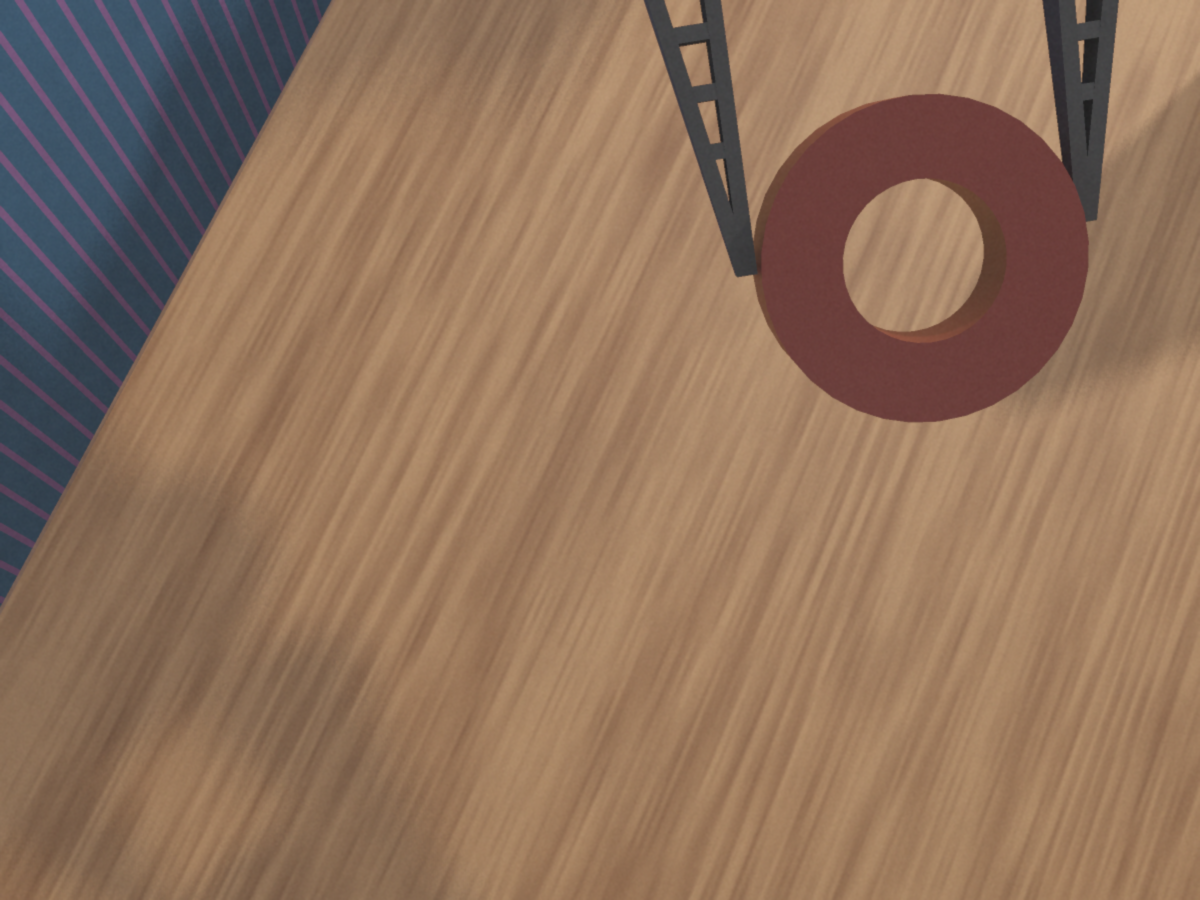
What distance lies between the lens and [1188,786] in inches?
18.17

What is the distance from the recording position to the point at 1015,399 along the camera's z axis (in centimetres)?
49.2

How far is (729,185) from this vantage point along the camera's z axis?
309 mm

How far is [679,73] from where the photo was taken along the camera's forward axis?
0.302 m

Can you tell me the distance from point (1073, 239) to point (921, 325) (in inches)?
7.63

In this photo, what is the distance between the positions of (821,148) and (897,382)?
0.048 metres

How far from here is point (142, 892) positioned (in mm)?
452

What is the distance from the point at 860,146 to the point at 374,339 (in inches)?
9.09

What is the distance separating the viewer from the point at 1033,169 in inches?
11.88

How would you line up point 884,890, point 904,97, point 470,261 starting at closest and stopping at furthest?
point 904,97, point 884,890, point 470,261

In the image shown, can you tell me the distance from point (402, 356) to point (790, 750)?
17.1 centimetres

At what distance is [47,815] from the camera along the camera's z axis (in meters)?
0.458

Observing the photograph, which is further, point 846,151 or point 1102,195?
point 1102,195

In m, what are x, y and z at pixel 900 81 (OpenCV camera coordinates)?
(0.100, -0.123, 0.520)

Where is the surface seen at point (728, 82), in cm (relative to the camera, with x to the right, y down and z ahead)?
(2.5, -7.1, 30.3)

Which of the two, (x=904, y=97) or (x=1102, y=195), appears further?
(x=1102, y=195)

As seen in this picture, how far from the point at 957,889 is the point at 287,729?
202 millimetres

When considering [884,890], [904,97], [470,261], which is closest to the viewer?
[904,97]

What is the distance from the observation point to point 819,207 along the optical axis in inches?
11.94

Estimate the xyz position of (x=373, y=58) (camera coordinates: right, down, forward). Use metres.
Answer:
(-0.076, -0.131, 0.521)

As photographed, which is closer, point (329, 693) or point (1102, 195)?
point (329, 693)

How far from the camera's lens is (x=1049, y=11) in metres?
0.307

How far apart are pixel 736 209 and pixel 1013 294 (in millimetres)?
57
